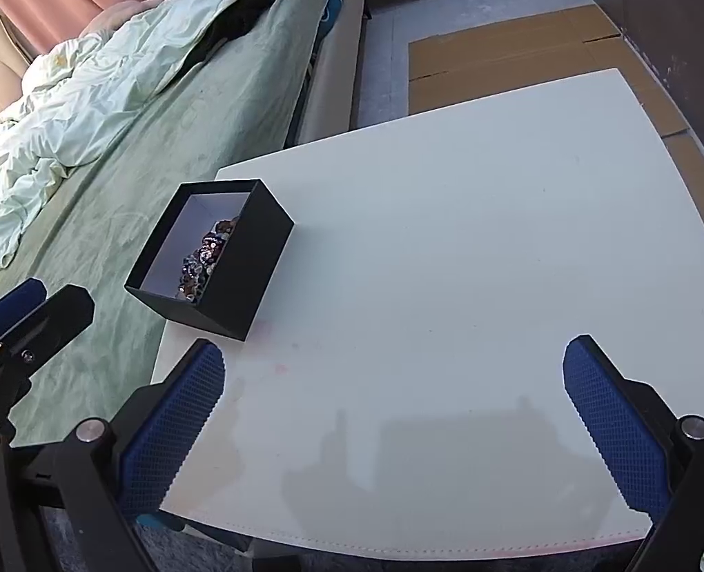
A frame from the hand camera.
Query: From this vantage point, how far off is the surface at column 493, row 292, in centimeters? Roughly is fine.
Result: Roughly 27cm from the viewpoint.
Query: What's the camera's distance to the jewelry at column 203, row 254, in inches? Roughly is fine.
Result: About 14in.
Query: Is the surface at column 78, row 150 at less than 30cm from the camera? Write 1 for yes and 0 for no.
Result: 0
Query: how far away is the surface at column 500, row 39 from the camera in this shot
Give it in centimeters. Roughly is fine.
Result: About 111cm.
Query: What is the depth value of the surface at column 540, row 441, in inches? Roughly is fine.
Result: About 8in.
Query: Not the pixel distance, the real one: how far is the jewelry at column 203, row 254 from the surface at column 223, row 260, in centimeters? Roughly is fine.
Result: About 6cm, straight-line.
